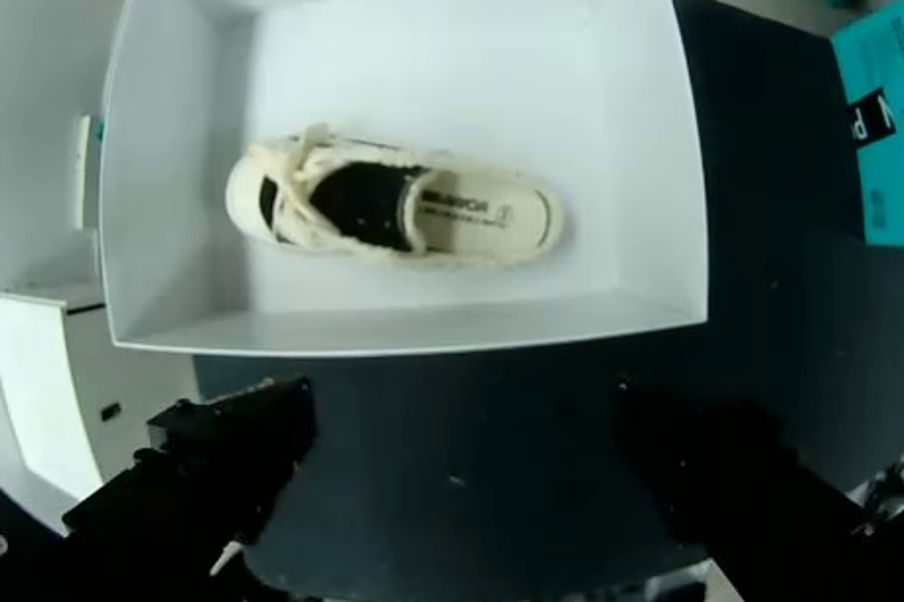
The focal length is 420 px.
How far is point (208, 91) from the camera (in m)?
0.322
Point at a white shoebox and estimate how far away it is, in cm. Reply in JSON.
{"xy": [492, 22], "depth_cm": 34.0}
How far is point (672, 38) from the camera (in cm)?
20.9
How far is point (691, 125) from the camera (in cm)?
20.6
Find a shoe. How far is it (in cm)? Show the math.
Location: (316, 190)
Opposite edges: (382, 261), (406, 151)
Apparent size = sqrt((406 - 382)**2 + (261 - 151)**2) = 113 px
True size ~ 7.4 cm
Depth = focal length * true size / apparent size = 420 * 7.4 / 113 = 27.5 cm
